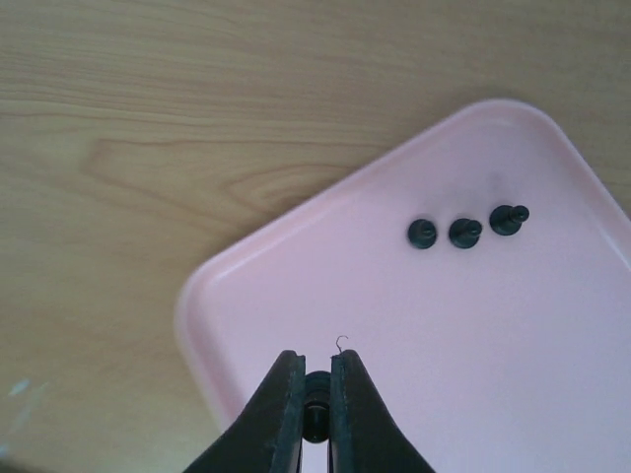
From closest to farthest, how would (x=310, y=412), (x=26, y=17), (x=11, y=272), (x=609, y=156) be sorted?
(x=310, y=412) → (x=609, y=156) → (x=11, y=272) → (x=26, y=17)

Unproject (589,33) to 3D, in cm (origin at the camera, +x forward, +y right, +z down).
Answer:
(21.0, 15.0, -11.1)

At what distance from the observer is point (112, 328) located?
0.714ft

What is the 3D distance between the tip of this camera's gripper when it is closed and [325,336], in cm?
10.8

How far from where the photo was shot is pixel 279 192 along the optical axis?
217mm

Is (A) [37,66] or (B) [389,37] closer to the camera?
(B) [389,37]

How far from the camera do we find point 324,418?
8.8cm

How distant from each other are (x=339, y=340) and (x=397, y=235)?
63 millimetres

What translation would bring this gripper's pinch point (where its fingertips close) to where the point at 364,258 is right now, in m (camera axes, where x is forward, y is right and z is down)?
(0.109, 0.024, -0.022)

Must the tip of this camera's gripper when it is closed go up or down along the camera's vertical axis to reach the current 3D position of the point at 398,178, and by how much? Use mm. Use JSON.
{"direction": "up", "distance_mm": 64}

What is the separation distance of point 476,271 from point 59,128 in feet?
0.855

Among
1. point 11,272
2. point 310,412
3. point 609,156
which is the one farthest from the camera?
point 11,272

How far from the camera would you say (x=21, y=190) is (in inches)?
9.30

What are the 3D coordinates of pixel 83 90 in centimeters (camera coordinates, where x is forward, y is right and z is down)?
(24.1, -14.7, -9.2)

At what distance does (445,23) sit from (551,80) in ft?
0.220

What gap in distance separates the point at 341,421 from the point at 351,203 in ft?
0.511

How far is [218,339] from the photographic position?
0.207m

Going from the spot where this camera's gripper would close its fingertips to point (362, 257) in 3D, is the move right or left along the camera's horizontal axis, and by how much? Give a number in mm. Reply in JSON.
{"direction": "right", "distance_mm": 23}

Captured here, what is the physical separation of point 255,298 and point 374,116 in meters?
0.120

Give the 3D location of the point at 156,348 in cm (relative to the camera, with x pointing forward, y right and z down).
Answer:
(21.3, -8.9, 6.2)

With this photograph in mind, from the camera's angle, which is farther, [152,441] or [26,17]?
[26,17]

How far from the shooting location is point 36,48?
249 millimetres

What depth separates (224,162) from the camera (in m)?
0.224

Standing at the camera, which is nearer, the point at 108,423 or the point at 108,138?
the point at 108,423

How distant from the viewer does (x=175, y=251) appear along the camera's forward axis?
22.0 cm

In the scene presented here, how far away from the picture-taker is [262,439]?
5.4 cm

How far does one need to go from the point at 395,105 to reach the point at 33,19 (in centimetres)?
24.4
